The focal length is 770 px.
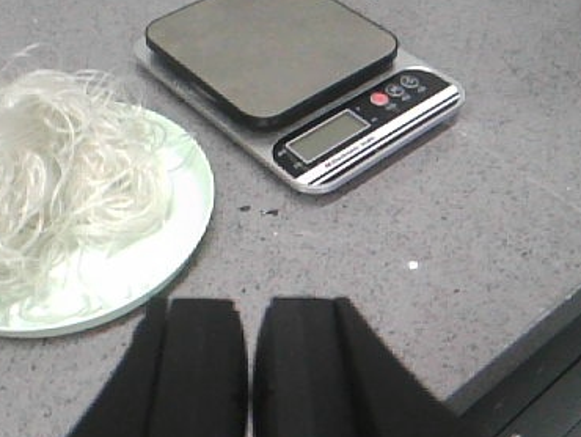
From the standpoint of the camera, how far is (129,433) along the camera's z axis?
82 millimetres

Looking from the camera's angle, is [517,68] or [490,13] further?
[490,13]

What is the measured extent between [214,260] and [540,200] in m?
0.197

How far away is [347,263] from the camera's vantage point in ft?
1.418

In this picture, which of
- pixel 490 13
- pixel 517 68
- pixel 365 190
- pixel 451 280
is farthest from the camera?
pixel 490 13

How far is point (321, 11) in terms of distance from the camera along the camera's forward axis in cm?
55.3

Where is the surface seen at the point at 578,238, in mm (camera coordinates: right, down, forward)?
(162, 11, 445)

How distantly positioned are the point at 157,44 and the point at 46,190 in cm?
16.0

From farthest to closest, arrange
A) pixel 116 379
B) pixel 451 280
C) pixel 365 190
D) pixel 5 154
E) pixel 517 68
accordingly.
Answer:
1. pixel 517 68
2. pixel 365 190
3. pixel 451 280
4. pixel 5 154
5. pixel 116 379

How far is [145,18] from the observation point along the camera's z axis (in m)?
0.615

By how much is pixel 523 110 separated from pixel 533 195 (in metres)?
0.082

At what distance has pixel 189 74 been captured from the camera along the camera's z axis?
500mm

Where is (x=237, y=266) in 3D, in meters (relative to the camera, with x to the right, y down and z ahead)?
(-0.029, 0.027, 0.431)

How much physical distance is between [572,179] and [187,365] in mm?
425

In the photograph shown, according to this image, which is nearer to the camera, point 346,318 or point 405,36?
point 346,318

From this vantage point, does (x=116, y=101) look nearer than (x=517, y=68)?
Yes

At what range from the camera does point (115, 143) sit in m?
0.444

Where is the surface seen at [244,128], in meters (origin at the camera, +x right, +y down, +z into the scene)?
(-0.029, -0.057, 0.481)

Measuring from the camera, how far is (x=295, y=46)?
1.708 ft

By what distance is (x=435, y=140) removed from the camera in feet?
1.651

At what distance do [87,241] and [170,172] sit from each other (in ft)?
0.235

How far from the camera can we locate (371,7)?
621mm

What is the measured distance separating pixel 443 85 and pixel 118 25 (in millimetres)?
266
